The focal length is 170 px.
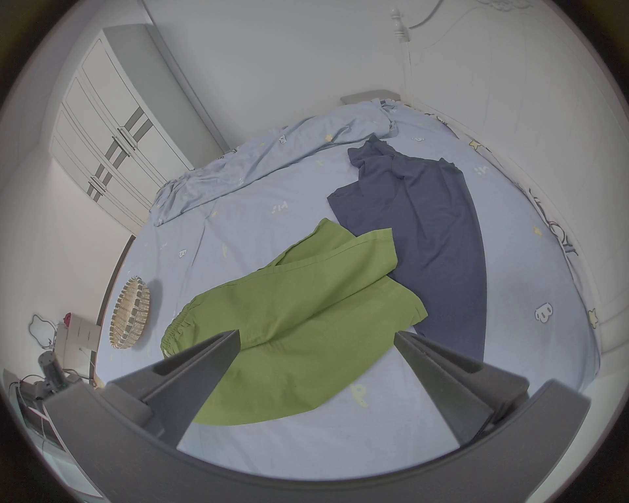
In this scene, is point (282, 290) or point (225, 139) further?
point (225, 139)

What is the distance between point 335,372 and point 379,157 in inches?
19.77

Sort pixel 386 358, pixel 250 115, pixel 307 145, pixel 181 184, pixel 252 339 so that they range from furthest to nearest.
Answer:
pixel 250 115, pixel 181 184, pixel 307 145, pixel 252 339, pixel 386 358

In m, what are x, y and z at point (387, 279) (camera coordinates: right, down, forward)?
(0.121, 0.045, 0.266)

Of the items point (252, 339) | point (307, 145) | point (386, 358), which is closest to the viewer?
point (386, 358)

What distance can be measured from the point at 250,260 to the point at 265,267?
0.06 m

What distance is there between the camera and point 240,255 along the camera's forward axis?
1.370 ft

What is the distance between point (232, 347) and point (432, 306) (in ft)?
0.88

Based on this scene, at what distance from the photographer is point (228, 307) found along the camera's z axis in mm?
305

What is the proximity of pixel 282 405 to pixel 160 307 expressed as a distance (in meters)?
0.49

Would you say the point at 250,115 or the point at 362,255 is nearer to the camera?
the point at 362,255

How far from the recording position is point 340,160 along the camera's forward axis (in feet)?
1.70

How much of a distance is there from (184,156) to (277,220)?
1.16 meters

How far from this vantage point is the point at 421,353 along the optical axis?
6.3 centimetres

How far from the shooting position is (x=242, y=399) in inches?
8.42

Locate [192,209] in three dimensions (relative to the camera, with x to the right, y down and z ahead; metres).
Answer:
(-0.581, -0.204, 0.690)

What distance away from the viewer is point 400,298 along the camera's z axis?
0.23 meters

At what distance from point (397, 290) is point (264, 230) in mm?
348

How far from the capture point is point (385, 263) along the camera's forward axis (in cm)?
25.8

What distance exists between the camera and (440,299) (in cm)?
22.1

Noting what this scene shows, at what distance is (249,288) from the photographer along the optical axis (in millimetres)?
330

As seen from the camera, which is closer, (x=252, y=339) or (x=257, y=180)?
(x=252, y=339)

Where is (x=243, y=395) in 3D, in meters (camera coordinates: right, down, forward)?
(-0.118, 0.241, 0.219)
